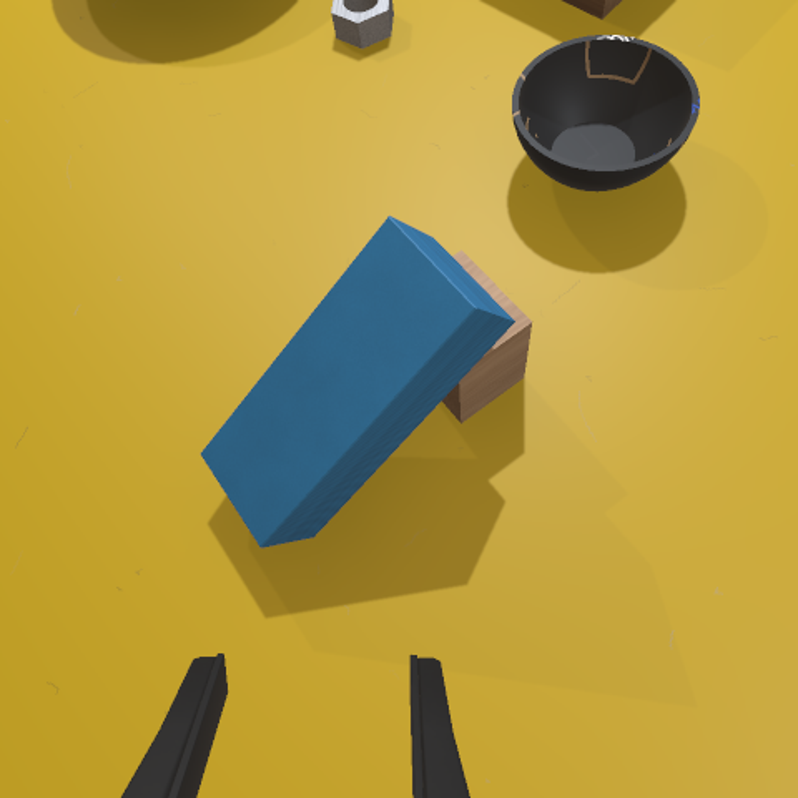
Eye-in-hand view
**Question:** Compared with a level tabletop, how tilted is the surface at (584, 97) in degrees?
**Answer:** 53 degrees.

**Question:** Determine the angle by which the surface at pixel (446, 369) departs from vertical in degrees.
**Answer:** 0 degrees.

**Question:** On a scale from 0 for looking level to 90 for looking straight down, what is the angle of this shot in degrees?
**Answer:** 66 degrees.

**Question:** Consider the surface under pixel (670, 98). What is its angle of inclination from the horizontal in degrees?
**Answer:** 68 degrees.

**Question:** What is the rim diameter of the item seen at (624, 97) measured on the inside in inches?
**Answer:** 3.0 inches.

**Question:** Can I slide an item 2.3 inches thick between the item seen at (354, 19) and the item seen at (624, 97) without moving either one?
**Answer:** Yep.

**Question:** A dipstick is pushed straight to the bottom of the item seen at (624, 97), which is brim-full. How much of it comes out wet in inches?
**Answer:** 1.3 inches.

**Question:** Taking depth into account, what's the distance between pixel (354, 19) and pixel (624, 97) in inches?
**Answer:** 6.0 inches.

